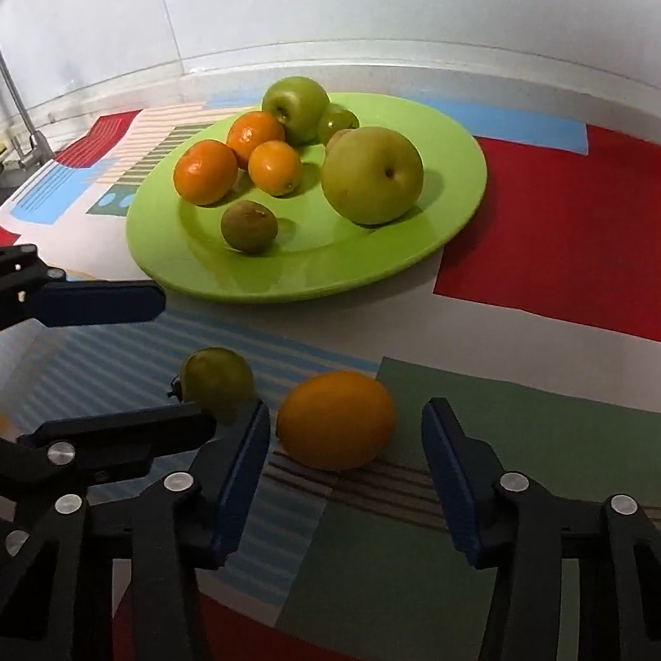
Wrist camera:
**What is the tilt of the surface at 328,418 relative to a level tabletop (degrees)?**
19°

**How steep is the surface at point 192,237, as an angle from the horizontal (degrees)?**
24°

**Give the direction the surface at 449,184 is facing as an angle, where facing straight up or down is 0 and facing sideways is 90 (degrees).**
13°

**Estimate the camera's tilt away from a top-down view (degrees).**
36°

